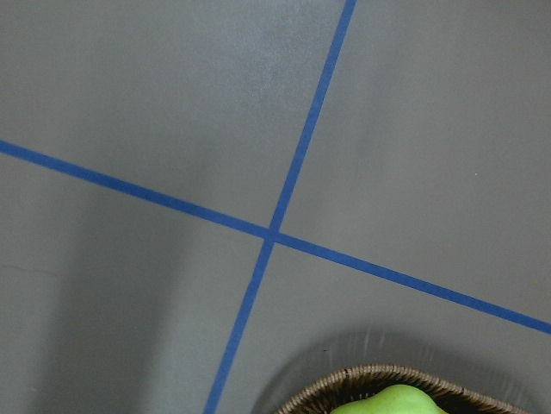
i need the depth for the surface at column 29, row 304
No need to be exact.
33 cm.
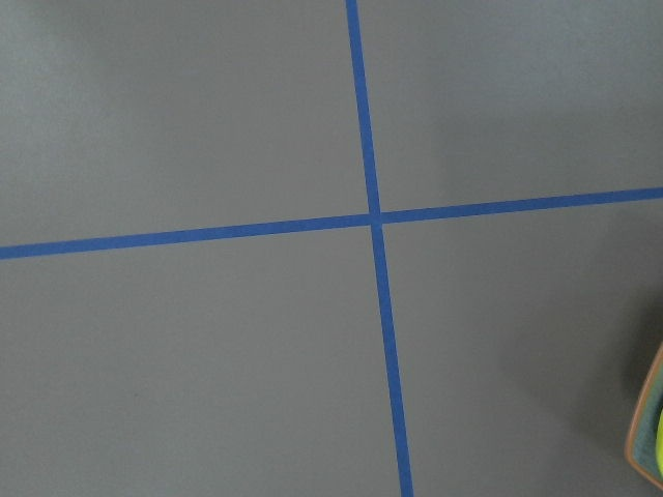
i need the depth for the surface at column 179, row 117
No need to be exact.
41 cm.
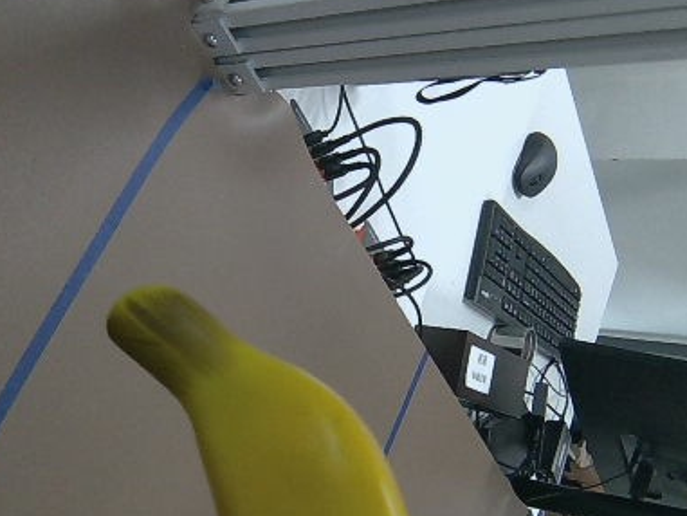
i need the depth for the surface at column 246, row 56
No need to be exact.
53 cm.
